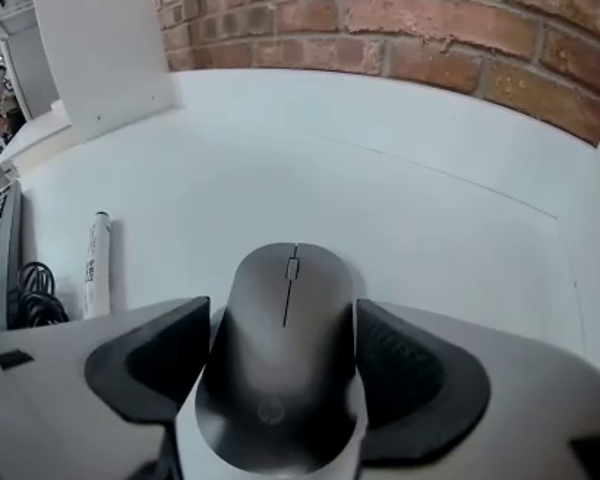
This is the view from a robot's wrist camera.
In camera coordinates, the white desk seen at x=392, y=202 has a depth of 7.1 inches.
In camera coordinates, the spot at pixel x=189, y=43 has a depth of 13.6 inches.
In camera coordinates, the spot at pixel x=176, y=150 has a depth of 9.8 inches.
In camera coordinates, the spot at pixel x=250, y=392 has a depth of 3.0 inches.
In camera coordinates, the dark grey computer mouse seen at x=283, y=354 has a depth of 3.3 inches.
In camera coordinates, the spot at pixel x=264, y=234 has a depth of 6.2 inches.
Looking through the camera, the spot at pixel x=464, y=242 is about 5.9 inches away.
